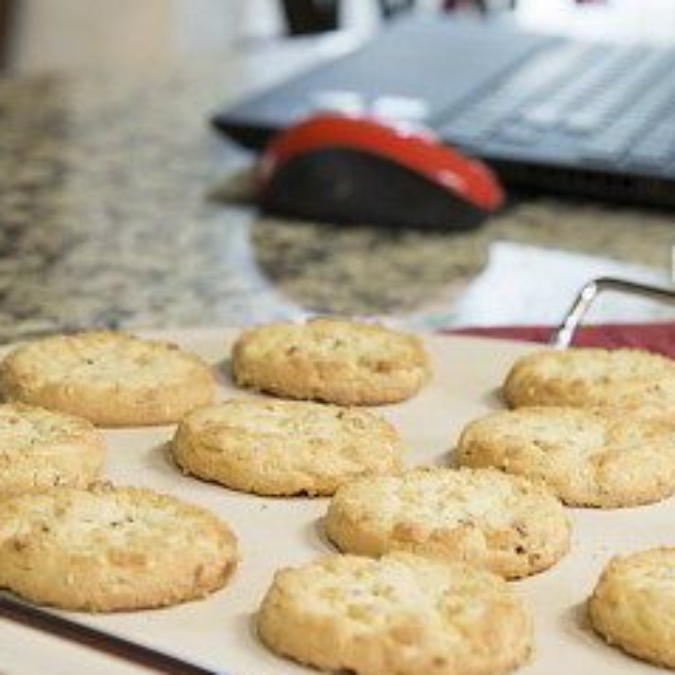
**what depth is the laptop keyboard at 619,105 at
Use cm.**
approx. 144.7 cm

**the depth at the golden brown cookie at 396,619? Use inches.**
approx. 35.5 in

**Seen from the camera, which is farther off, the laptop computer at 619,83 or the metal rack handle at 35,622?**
the laptop computer

